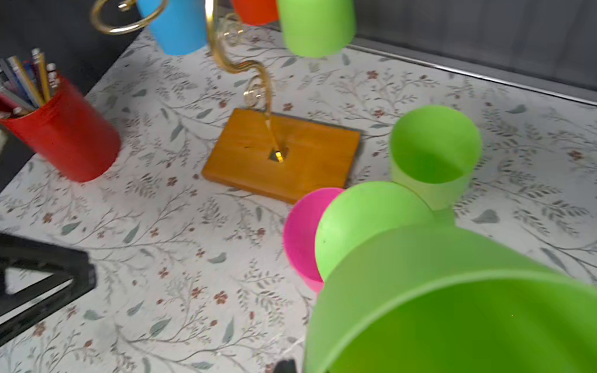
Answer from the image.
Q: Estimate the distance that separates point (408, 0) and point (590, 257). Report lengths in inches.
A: approx. 16.1 in
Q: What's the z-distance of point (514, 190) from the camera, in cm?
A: approx. 49.8 cm
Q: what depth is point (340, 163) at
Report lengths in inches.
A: approx. 21.5 in
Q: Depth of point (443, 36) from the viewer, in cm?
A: approx. 61.6 cm
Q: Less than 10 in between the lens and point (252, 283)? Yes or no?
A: no
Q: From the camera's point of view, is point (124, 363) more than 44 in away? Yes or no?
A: no
